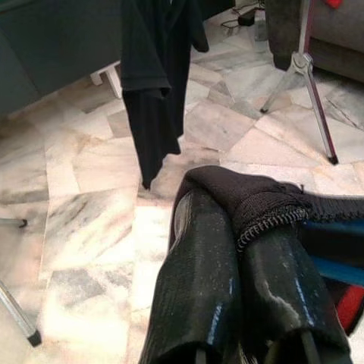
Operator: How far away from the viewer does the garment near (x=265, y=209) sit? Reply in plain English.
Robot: Depth: 6.8 centimeters.
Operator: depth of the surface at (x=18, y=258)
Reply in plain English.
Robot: Close to 99.2 centimeters.
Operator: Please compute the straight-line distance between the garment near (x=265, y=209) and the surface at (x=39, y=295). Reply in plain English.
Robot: My estimate is 98.0 centimeters.
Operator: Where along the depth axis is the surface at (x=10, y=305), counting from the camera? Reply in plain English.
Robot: Estimated at 78.3 centimeters.
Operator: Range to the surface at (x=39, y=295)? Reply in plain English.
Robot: The surface at (x=39, y=295) sits about 89.7 centimeters away.
